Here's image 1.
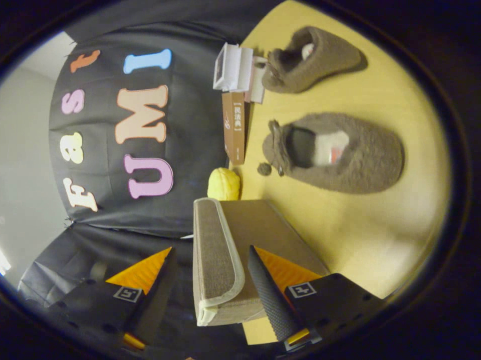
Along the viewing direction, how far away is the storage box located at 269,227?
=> 26.6 centimeters
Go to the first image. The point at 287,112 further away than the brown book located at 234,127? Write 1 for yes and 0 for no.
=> 0
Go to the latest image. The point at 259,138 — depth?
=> 45.2 centimeters
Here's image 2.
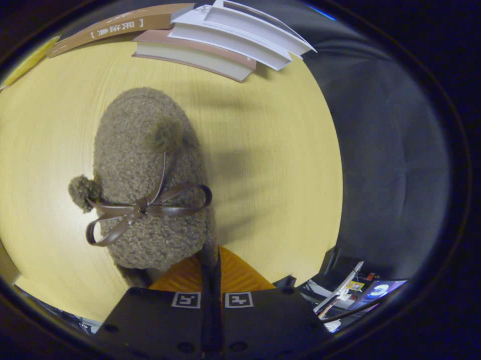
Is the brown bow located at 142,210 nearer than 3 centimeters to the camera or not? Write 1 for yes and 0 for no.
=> 0
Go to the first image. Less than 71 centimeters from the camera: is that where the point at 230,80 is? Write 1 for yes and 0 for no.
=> 1
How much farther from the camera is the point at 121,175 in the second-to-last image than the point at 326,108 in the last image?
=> 50.5 centimeters
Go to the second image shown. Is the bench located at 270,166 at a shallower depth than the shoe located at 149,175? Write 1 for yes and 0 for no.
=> 0
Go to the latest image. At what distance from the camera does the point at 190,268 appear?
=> 9.3 centimeters
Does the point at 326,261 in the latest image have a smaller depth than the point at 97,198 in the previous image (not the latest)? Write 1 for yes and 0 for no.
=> 1
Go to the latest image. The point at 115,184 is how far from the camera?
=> 7.1 centimeters
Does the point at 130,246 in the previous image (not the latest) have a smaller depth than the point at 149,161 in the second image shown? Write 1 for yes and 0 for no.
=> 0
